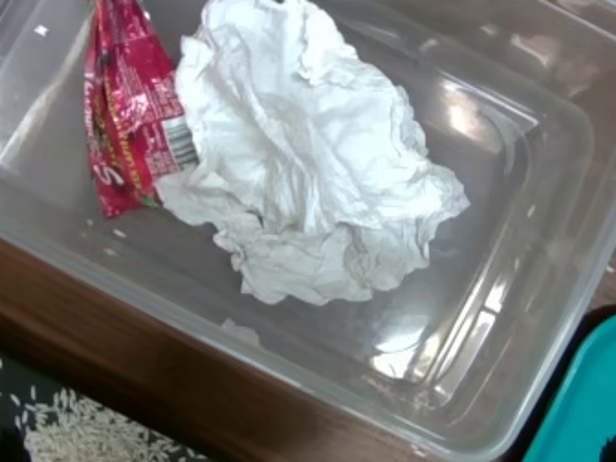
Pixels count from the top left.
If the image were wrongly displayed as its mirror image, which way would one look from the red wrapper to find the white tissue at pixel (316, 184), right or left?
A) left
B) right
A)
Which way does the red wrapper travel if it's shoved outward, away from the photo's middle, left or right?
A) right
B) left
B)
